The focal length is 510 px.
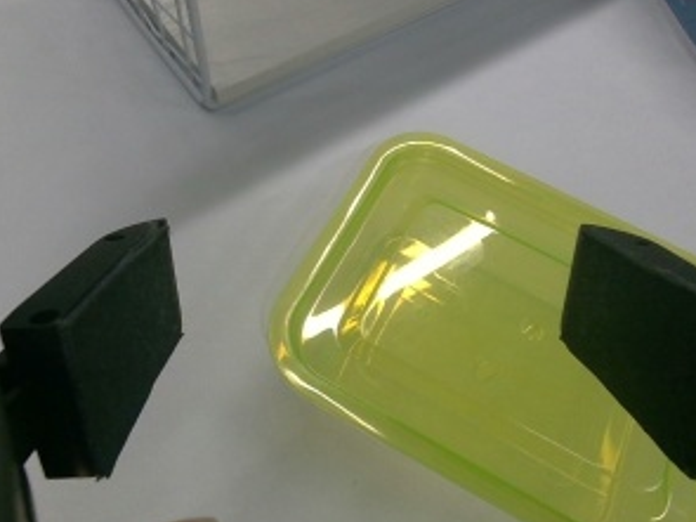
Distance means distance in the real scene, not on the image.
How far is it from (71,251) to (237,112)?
0.334ft

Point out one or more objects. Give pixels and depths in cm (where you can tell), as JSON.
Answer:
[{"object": "translucent lid", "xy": [475, 372], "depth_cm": 20.6}, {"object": "basket", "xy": [215, 41]}]

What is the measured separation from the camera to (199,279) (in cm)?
21.1

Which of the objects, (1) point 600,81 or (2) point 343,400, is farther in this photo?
(1) point 600,81

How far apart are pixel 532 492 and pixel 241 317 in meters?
0.127

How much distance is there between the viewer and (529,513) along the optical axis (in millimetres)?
178

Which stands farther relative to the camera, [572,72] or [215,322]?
[572,72]

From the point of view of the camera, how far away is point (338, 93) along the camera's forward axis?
10.48 inches

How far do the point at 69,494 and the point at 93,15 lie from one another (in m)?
0.241

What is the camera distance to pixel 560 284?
229 millimetres

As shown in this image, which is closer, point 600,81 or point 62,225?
point 62,225

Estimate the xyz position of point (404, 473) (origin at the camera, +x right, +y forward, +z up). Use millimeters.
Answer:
(21, 187, -78)

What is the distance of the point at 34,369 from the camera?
7.0cm

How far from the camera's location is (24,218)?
21.5cm

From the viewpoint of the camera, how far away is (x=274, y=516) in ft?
0.574

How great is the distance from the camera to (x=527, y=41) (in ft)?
0.989

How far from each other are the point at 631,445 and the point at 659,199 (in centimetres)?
12.7

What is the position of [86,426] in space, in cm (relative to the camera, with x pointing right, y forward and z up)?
(-3.8, 7.3, -2.4)
